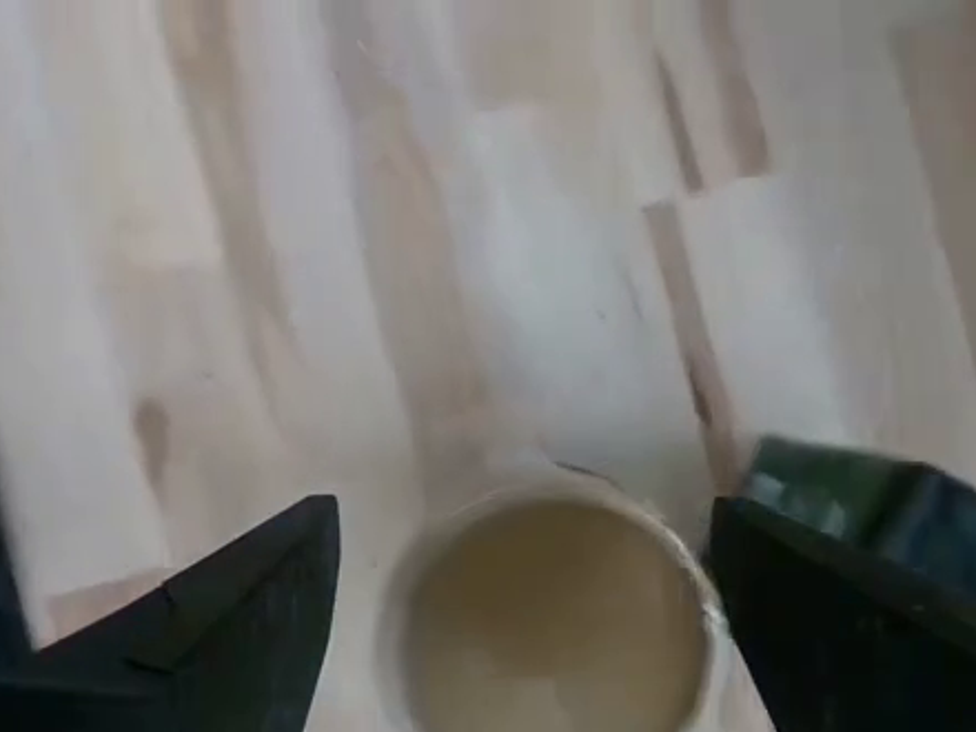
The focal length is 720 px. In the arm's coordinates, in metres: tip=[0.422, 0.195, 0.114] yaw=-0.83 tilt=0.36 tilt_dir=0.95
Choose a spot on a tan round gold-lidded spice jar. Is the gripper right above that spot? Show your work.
Tan round gold-lidded spice jar: pixel (549, 633)
Going straight down, the gripper lands at: (528, 510)
Error right in the picture: about 0.003 m
Error up in the picture: about -0.020 m
Picture right, in the arm's axes = (cos(yaw), sin(yaw)) = (cos(-0.83), sin(-0.83)) = (0.675, -0.738)
Picture up, in the arm's axes = (-sin(yaw), cos(yaw)) = (0.738, 0.675)
Move = error right * picture right + error up * picture up = 0.003 * (0.675, -0.738) + (-0.020) * (0.738, 0.675) = (-0.013, -0.016) m
New position = tip + move = (0.422, 0.195) + (-0.013, -0.016) = (0.409, 0.179) m
Length of the move = sqrt((-0.013)^2 + (-0.016)^2) = 0.021 m
Lined up (within 0.02 m)? 0.021 >= 0.02, so no
